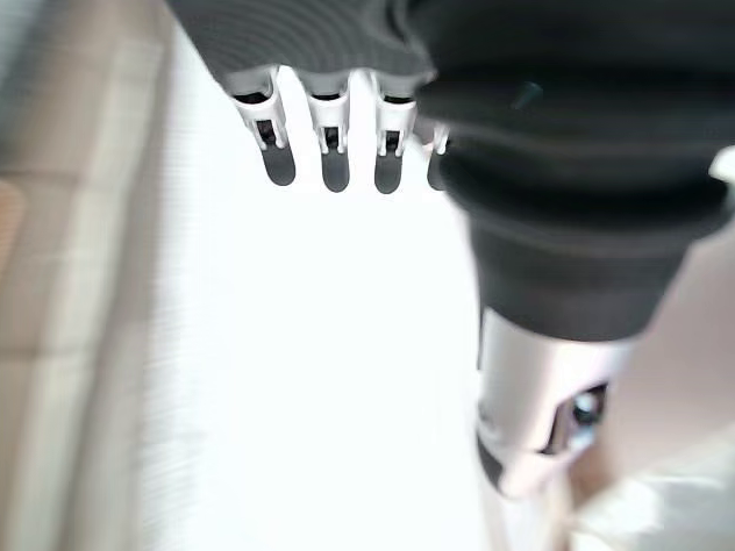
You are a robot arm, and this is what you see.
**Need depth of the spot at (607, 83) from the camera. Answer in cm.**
about 5.5cm

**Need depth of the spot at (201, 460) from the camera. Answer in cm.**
about 35.9cm

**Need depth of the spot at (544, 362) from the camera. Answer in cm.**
about 12.4cm

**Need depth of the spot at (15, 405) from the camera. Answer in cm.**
about 38.6cm

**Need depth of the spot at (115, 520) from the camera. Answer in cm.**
about 33.6cm

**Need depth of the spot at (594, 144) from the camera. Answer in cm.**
about 6.3cm

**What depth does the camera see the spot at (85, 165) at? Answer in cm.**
about 53.4cm

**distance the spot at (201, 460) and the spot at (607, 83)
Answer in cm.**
about 42.5cm

